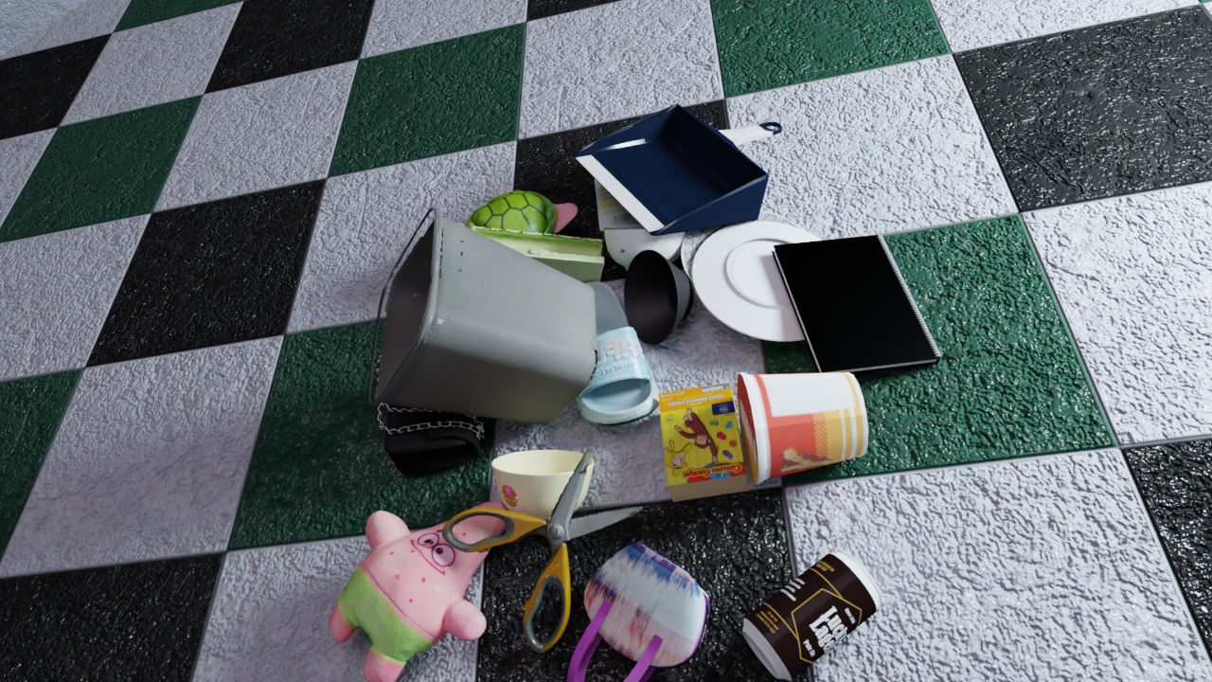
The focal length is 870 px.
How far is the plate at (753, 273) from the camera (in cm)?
112.4
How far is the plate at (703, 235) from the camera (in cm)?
116.1
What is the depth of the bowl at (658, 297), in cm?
114.3
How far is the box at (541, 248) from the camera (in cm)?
120.9
